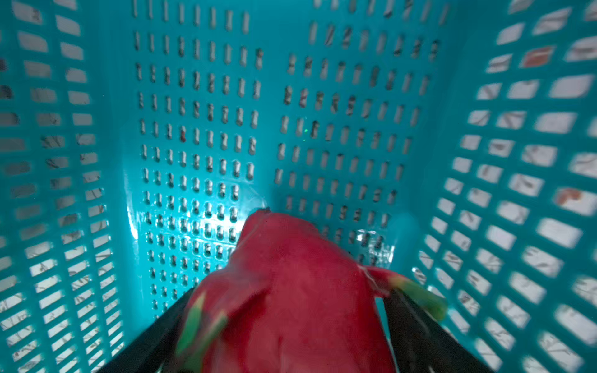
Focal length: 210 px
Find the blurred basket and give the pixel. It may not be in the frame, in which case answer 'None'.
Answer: (x=271, y=96)
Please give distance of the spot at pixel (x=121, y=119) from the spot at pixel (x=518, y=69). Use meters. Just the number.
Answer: 0.206
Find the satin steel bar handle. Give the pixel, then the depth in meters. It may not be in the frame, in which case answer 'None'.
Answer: None
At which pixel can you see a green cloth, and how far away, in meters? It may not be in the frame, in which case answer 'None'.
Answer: None
